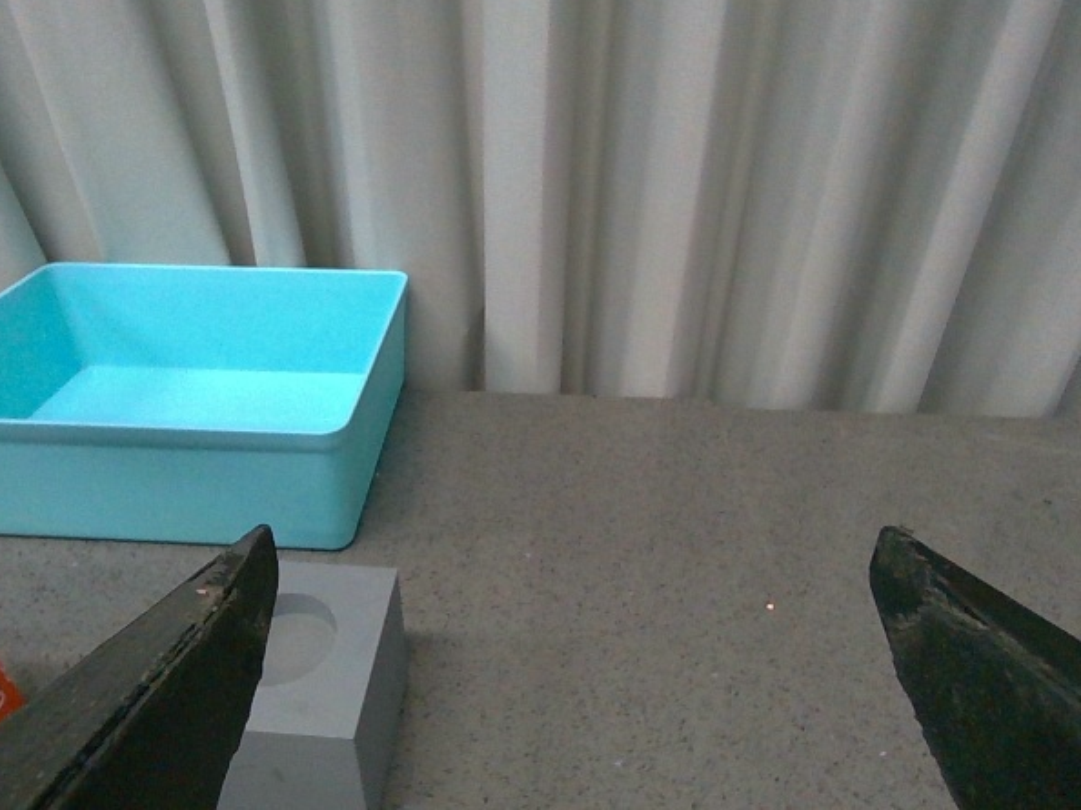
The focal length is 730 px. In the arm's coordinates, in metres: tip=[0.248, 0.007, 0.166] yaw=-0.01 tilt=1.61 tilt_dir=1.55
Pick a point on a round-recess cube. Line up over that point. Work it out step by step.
Round-recess cube: at (321, 683)
Where the gripper would land: below the image
Gap right in the image: about -0.085 m
Gap up in the image: about 0.128 m
Image right, in the arm's axes = (cos(yaw), sin(yaw)) = (cos(-0.01), sin(-0.01)) = (1.000, -0.010)
Image up, in the arm's axes = (-sin(yaw), cos(yaw)) = (0.010, 1.000)
Move = gap right * image right + gap up * image up = -0.085 * (1.000, -0.010) + 0.128 * (0.010, 1.000) = (-0.084, 0.129) m
New position = tip + move = (0.248, 0.007) + (-0.084, 0.129) = (0.164, 0.136) m
Distance to move = sqrt((-0.084)^2 + 0.129^2) = 0.154 m
Lined up before the move (within 0.02 m)? 0.154 >= 0.02, so no
